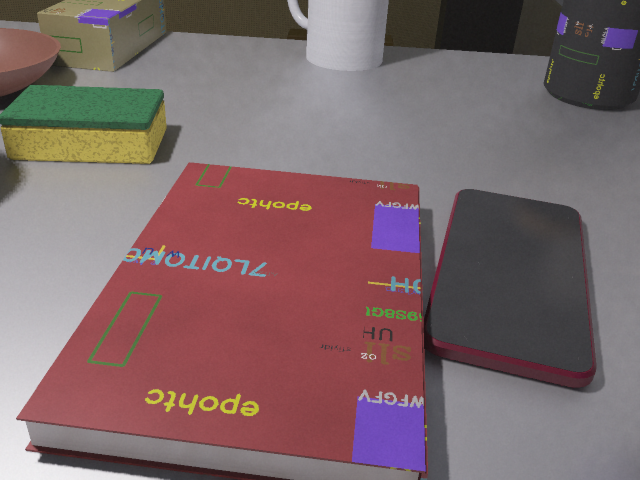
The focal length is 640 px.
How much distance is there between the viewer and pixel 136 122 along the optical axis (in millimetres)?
398

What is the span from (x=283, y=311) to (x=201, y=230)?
0.075 metres

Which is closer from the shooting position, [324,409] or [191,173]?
[324,409]

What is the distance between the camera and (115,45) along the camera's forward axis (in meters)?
0.560

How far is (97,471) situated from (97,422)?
1.8cm

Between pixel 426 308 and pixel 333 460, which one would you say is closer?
pixel 333 460

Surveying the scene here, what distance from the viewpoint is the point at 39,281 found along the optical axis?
305mm

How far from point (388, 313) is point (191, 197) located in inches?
5.35

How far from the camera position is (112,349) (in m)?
0.245

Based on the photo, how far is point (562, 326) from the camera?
11.15 inches

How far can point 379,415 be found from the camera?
223mm

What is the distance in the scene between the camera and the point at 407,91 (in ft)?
1.837

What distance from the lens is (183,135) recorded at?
0.457 metres

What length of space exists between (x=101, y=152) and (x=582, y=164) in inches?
12.85

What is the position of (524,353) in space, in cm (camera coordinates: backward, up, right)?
(-26.7, -4.7, 8.5)

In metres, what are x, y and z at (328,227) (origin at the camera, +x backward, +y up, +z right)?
(-0.328, 0.006, 0.004)

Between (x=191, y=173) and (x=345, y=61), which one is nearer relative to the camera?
(x=191, y=173)
